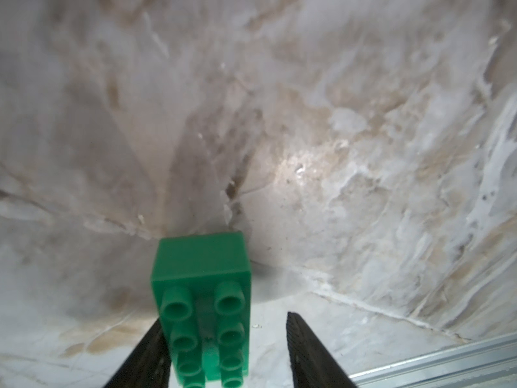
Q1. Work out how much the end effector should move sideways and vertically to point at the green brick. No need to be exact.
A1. 1cm left; 4cm up

